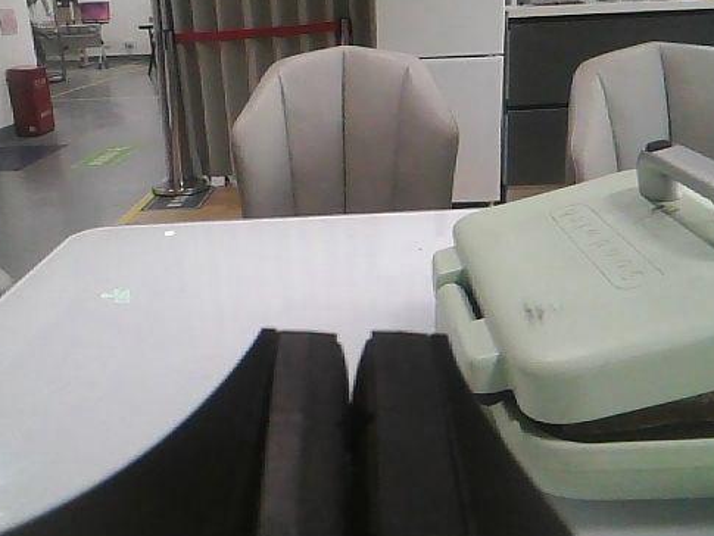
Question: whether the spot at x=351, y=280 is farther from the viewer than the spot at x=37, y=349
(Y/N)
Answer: Y

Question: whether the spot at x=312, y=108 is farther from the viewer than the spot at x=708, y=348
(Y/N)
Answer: Y

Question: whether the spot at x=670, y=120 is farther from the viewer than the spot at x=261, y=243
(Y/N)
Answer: Y

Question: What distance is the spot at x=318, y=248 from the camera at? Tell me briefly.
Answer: 0.831m or so.

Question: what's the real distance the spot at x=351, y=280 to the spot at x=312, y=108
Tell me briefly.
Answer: About 0.970m, straight-line.

